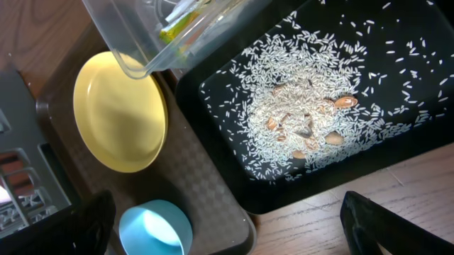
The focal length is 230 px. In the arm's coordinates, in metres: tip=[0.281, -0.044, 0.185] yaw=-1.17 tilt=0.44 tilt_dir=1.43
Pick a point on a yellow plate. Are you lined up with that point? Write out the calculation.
Yellow plate: at (120, 110)
Going straight down, the gripper lands at: (287, 125)
Gap right in the picture ≈ -0.257 m
Gap up in the picture ≈ 0.003 m
Picture right, in the arm's axes = (cos(yaw), sin(yaw)) = (cos(-1.17), sin(-1.17)) = (0.390, -0.921)
Picture up, in the arm's axes = (-sin(yaw), cos(yaw)) = (0.921, 0.390)
Move = gap right * picture right + gap up * picture up = -0.257 * (0.390, -0.921) + 0.003 * (0.921, 0.390) = (-0.097, 0.238) m
Target = tip + move = (0.281, -0.044) + (-0.097, 0.238) = (0.184, 0.194) m
Distance to move = sqrt((-0.097)^2 + 0.238^2) = 0.257 m
Lined up (within 0.02 m)? 0.257 >= 0.02, so no
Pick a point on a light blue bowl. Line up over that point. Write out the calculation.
Light blue bowl: at (154, 225)
Going straight down, the gripper lands at: (287, 125)
Gap right in the picture ≈ -0.203 m
Gap up in the picture ≈ -0.188 m
Picture right, in the arm's axes = (cos(yaw), sin(yaw)) = (cos(-1.17), sin(-1.17)) = (0.390, -0.921)
Picture up, in the arm's axes = (-sin(yaw), cos(yaw)) = (0.921, 0.390)
Move = gap right * picture right + gap up * picture up = -0.203 * (0.390, -0.921) + (-0.188) * (0.921, 0.390) = (-0.252, 0.114) m
Target = tip + move = (0.281, -0.044) + (-0.252, 0.114) = (0.029, 0.070) m
Distance to move = sqrt((-0.252)^2 + 0.114^2) = 0.277 m
Lined up before the move (within 0.02 m)? 0.277 >= 0.02, so no
